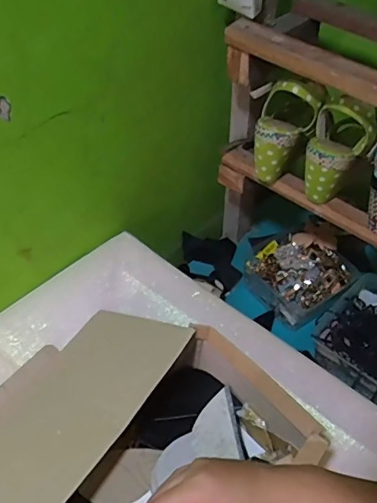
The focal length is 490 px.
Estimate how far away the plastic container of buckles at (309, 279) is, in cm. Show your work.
Edge pixels: (261, 241), (327, 303)
True size ~ 16.4 cm
Apparent size = sqrt((327 - 261)**2 + (303 - 241)**2) = 91 px
Depth = focal length * true size / apparent size = 490 * 16.4 / 91 = 88.3 cm
